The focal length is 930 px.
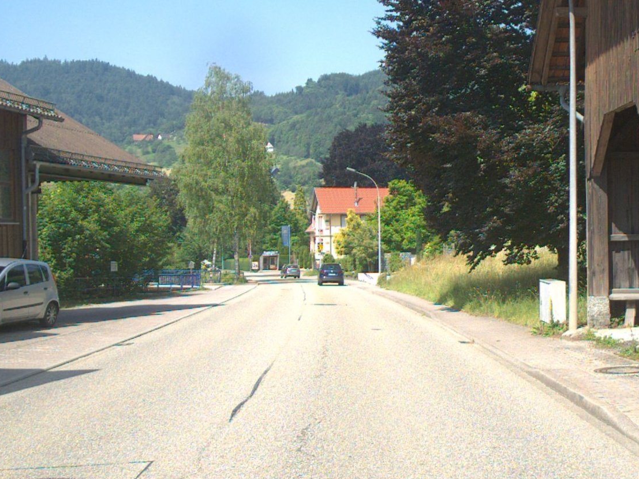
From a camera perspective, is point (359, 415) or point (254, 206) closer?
point (359, 415)

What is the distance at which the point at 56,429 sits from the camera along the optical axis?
28.7ft

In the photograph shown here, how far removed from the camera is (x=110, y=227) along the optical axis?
1862 inches

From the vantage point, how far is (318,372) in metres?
12.8

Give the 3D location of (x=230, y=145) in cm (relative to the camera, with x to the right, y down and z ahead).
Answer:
(-705, -719, 7550)

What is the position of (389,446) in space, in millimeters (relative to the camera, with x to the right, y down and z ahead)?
(581, 1630, 7642)

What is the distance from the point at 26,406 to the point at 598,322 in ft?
34.5

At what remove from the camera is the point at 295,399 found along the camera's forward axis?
1024 centimetres

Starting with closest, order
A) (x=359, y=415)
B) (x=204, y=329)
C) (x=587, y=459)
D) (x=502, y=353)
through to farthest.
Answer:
1. (x=587, y=459)
2. (x=359, y=415)
3. (x=502, y=353)
4. (x=204, y=329)

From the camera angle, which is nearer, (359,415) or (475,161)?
(359,415)

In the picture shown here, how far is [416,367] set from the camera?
13400 millimetres

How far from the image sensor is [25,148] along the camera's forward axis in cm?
2588

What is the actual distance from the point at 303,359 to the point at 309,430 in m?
5.99

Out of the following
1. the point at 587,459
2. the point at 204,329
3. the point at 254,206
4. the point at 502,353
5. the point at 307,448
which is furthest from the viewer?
the point at 254,206

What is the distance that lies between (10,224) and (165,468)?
65.1 ft

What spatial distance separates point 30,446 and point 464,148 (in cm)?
1658

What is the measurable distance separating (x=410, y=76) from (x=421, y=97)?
62 centimetres

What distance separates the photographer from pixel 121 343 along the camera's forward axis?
19136 millimetres

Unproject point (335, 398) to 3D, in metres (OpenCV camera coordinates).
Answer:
(0.17, 1.68, 10.29)

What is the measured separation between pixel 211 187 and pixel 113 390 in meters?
67.2

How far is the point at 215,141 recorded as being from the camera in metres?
76.5

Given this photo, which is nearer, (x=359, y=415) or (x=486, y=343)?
(x=359, y=415)

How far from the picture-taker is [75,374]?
13736mm
